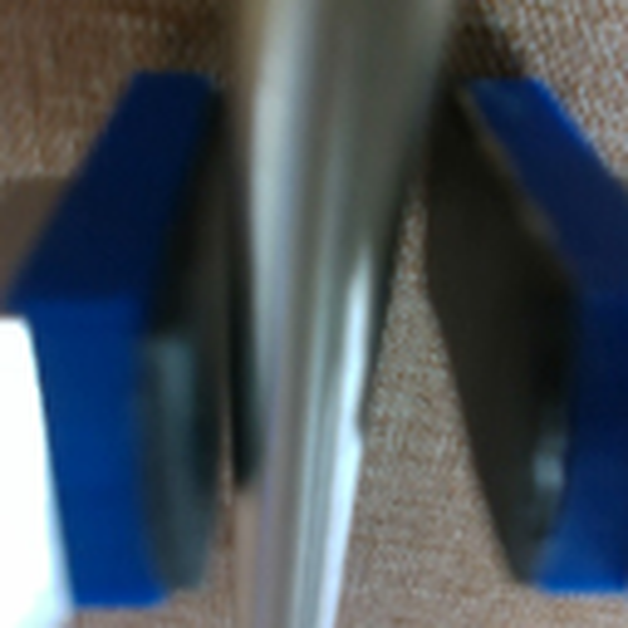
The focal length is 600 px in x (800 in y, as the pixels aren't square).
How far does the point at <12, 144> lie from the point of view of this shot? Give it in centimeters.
9.3 cm
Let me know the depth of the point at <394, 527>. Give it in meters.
0.119 m
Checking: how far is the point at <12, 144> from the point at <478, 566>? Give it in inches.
4.0 in
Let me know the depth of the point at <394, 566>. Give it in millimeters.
122 mm
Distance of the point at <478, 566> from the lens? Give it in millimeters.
121 mm
